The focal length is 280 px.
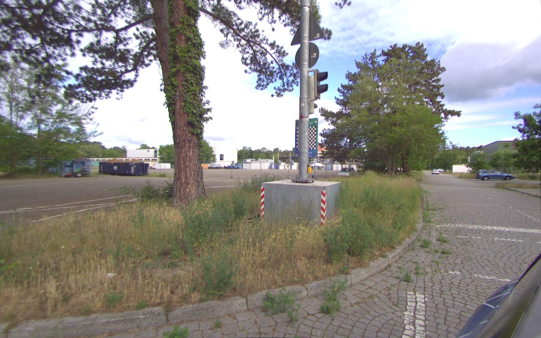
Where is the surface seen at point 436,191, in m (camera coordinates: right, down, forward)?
(11.66, 1.71, 19.18)

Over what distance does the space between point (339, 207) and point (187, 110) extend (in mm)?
4311

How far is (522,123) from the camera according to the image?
2521 cm

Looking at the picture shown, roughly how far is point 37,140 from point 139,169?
11.0 meters

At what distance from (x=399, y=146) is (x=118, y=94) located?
32358mm

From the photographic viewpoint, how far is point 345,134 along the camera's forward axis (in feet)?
139

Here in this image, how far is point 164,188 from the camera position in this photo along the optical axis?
8.41m

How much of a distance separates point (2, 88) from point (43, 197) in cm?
2009

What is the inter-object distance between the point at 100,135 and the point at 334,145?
2954cm

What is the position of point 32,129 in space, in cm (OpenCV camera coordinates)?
(-1837, -272, 2193)

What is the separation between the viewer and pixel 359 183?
1787 cm

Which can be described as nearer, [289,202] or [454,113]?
[289,202]

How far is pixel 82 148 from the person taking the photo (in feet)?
84.9

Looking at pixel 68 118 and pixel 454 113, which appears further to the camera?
pixel 454 113

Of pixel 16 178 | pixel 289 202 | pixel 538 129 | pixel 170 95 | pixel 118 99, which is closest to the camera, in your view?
pixel 289 202

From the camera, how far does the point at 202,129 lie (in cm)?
739

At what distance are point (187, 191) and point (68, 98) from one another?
7640mm

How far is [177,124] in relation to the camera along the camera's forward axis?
7.16m

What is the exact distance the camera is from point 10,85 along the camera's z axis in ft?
75.1

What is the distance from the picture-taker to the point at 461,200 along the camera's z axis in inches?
531

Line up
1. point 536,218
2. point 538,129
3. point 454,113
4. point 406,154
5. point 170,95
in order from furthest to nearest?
point 454,113 → point 406,154 → point 538,129 → point 536,218 → point 170,95

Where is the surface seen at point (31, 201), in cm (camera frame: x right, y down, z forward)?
(-857, 126, 1019)

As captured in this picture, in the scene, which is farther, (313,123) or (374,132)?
(374,132)
